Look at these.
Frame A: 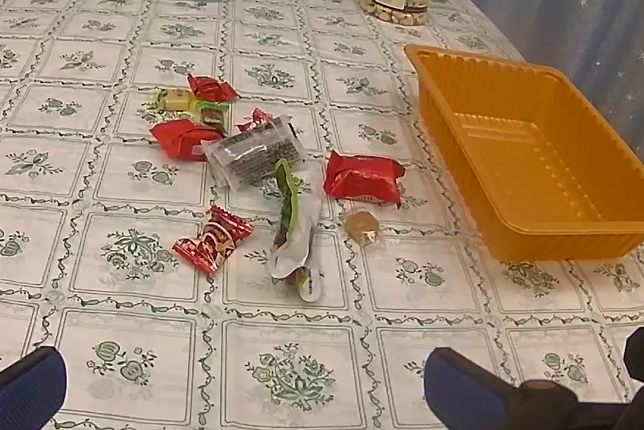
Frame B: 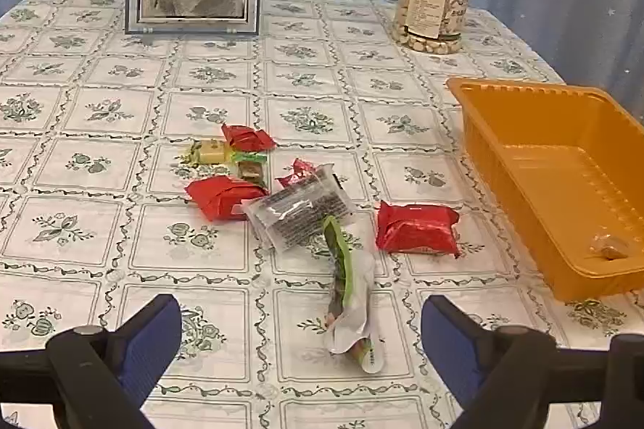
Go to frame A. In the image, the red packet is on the left.
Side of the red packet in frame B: right.
